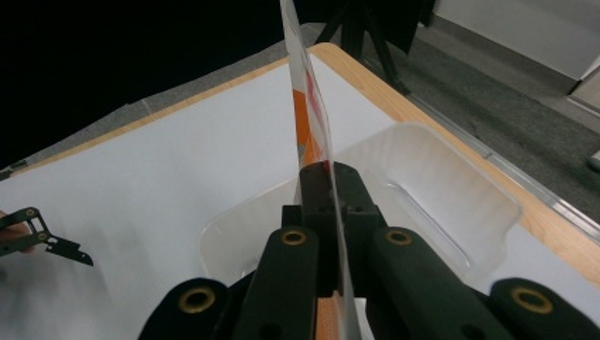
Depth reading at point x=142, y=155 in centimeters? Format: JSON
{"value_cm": 40.7}
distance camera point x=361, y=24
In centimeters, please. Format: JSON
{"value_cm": 140.6}
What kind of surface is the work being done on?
A white tabletop with a wooden edge
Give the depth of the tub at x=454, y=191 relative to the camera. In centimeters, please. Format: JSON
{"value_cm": 29.1}
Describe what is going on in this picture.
A black gripper holds a thin, flat item upright, seen nearly edge-on, with a translucent plastic container just beyond it. They are over a white table with a wooden edge, and part of another black gripper shows at the left. Dark fabric and a grey floor are in the background.
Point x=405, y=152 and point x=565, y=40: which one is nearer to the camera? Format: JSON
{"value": "point x=405, y=152"}
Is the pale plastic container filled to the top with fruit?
No, there is no fruit to be seen in the container.
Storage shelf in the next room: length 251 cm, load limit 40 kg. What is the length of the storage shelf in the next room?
The storage shelf is 251 cm long.
